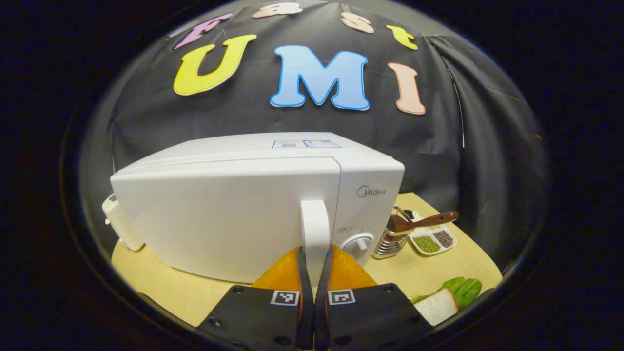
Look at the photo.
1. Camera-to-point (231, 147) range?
Approx. 181 mm.
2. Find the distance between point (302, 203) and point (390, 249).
Approx. 278 mm.
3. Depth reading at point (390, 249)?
Approx. 280 mm.
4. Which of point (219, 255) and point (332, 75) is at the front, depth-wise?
Point (219, 255).
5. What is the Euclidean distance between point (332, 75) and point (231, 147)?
Approx. 490 mm.
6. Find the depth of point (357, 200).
Approx. 149 mm.
